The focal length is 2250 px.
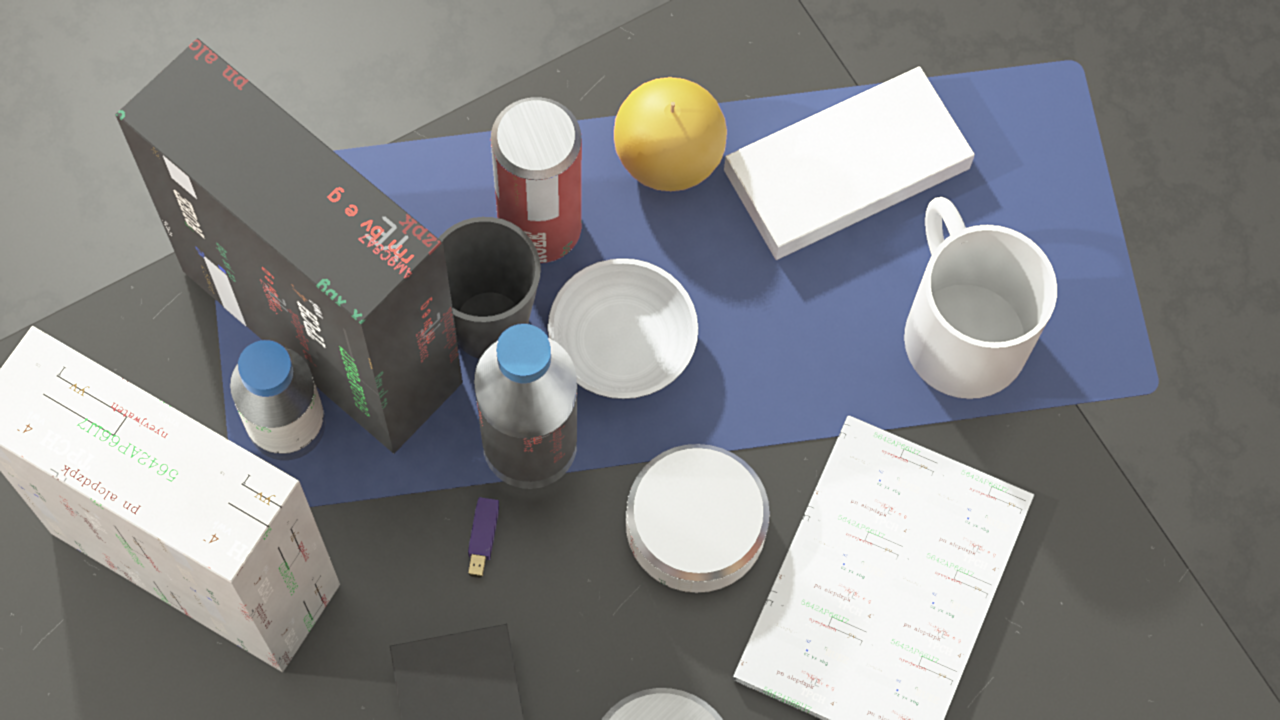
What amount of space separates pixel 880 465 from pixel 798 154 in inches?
8.22

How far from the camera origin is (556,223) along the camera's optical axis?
4.485 feet

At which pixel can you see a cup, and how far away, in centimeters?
[489,279], 139.6 centimeters

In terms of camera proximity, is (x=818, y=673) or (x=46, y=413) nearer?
(x=46, y=413)

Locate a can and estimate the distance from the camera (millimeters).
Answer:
(539,173), 1300 millimeters

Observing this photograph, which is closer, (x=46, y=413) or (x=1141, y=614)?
(x=46, y=413)

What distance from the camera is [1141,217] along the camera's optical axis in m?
2.327

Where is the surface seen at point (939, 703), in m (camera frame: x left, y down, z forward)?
(-0.176, 0.202, 1.323)

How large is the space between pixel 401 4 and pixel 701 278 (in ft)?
3.488

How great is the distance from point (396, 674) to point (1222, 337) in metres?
1.247

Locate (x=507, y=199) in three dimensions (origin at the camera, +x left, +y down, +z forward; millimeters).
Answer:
(79, -96, 1344)

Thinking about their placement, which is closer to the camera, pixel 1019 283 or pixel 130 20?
pixel 1019 283

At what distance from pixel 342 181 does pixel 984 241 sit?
0.401 metres

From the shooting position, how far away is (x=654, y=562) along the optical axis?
1.325m

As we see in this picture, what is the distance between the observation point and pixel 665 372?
1.388 metres

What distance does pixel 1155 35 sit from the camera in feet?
7.877

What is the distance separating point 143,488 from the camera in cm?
114.8

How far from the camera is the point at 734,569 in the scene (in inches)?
52.18

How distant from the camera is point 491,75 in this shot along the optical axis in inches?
93.09
